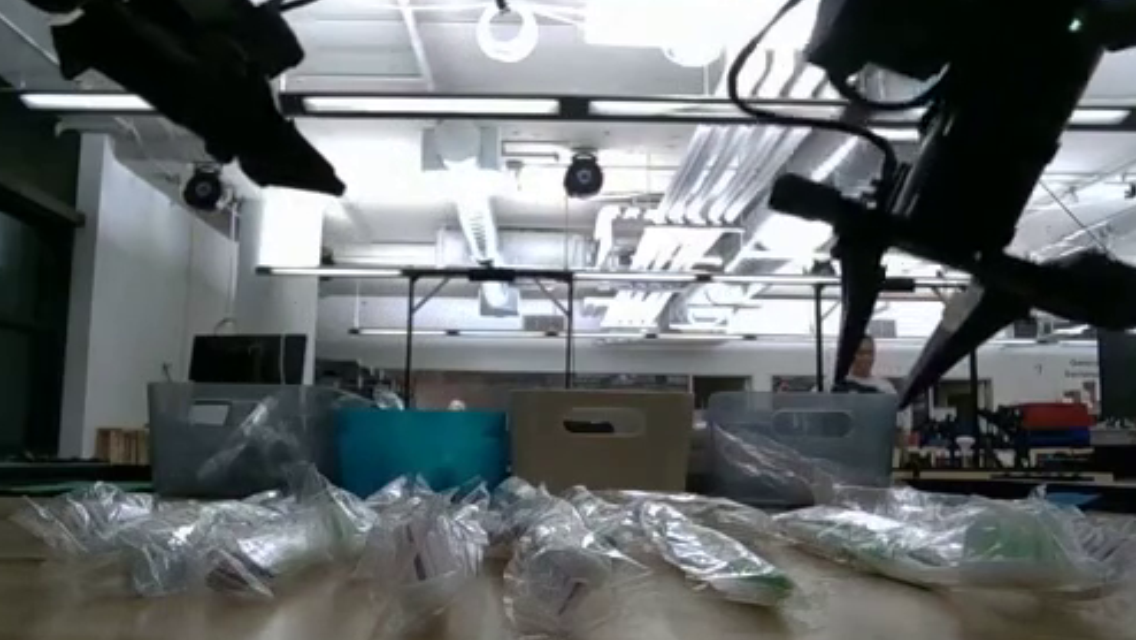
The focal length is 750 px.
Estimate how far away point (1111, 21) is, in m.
0.344
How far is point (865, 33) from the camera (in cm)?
35.4
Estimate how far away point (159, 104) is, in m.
0.561
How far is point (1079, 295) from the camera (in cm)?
35.4
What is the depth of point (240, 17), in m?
0.556
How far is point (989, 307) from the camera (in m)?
0.368
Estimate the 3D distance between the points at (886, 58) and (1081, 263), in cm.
13.5
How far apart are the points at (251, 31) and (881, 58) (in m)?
0.437
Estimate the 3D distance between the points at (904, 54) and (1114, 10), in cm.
8.9
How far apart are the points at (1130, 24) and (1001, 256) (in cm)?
11.4
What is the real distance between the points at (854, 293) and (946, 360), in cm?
5.8
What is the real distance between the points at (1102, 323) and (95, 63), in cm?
66.3
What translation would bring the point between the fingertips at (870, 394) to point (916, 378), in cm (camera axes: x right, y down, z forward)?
1.7, -0.9, -1.7
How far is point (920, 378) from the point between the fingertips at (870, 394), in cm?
2.9
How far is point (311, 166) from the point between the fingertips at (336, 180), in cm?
3.2
